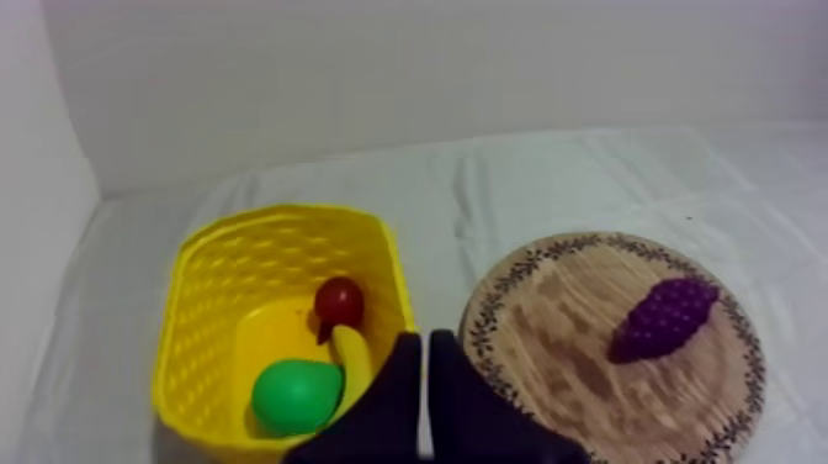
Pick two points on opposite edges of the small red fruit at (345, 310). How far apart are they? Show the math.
Physical size ≈ 4.5 cm
Edges: (314, 310), (362, 310)
Size in the image = 362 − 314 = 48 px
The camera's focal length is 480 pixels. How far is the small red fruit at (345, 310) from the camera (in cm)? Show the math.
Distance = focal length × physical size ÷ size in the image = 480 × 4.5 ÷ 48 = 45.0 cm
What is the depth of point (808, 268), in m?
0.457
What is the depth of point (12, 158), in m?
0.406
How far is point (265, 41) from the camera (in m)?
0.569
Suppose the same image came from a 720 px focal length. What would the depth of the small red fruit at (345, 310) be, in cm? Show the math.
Distance = focal length × physical size ÷ size in the image = 720 × 4.5 ÷ 48 = 67.5 cm
